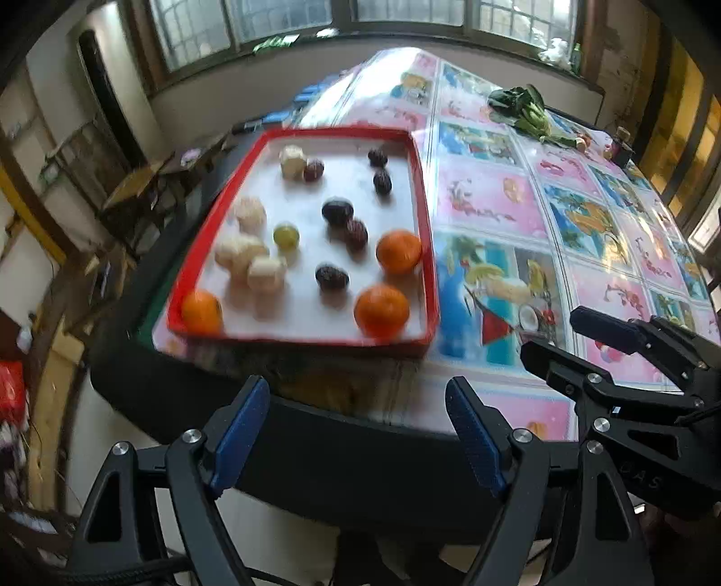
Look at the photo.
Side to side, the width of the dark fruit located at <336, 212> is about 2.9 cm.
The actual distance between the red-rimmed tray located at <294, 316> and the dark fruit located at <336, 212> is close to 10.1 cm.
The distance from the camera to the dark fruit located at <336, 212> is 23.9 cm.
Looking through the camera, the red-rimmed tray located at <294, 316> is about 20.8 cm away.
